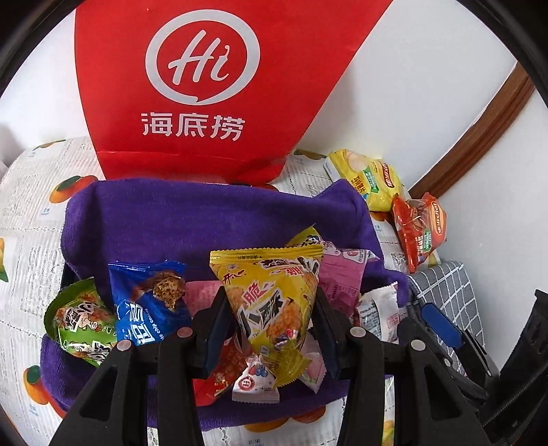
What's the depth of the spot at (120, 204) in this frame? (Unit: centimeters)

It's about 16.6 cm away.

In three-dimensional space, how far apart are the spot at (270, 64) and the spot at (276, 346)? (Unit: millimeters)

approx 176 mm

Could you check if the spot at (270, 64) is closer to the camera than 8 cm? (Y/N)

N

